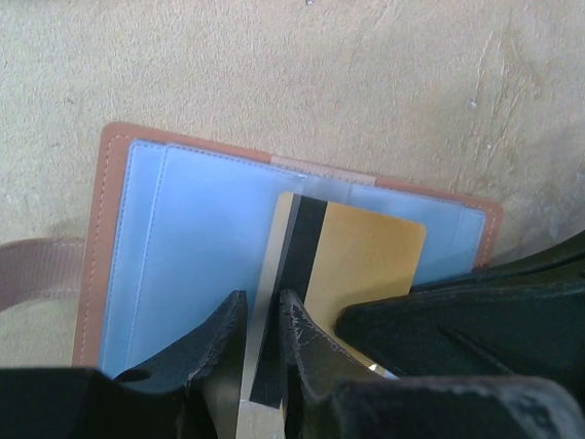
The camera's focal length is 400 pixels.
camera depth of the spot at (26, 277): 130 millimeters.
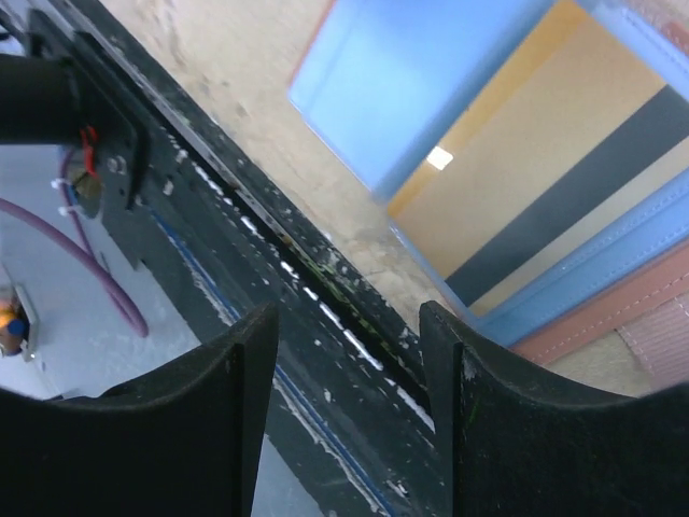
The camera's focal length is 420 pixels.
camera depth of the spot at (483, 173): 138 millimeters.
